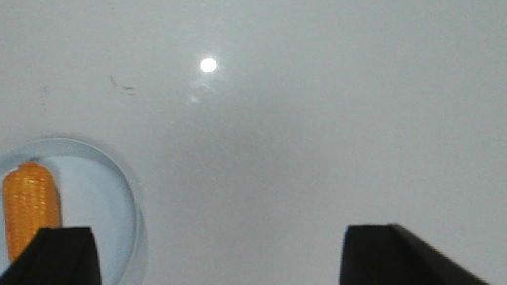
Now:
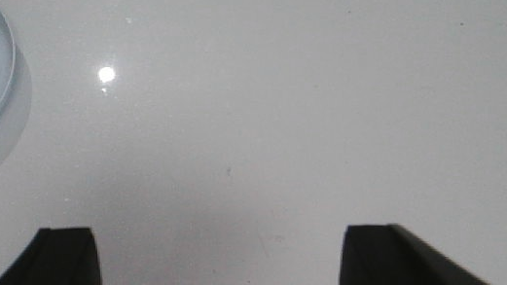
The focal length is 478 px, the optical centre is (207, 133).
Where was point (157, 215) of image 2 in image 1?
out of view
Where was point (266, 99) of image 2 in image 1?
out of view
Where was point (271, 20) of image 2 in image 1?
hidden
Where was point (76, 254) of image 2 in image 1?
on the gripper
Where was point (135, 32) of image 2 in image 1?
[246, 217]
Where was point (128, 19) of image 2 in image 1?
[241, 202]
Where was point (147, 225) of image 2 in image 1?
out of view
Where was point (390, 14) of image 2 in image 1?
out of view
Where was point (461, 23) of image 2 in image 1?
out of view
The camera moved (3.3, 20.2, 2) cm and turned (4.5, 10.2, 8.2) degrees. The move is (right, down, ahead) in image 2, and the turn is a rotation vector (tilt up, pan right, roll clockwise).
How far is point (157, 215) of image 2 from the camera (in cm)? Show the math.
In image 1: out of view, so can't triangulate
Estimated depth ≈ 35.6 cm
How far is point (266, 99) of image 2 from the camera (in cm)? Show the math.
In image 1: out of view, so can't triangulate
Estimated depth ≈ 39.6 cm
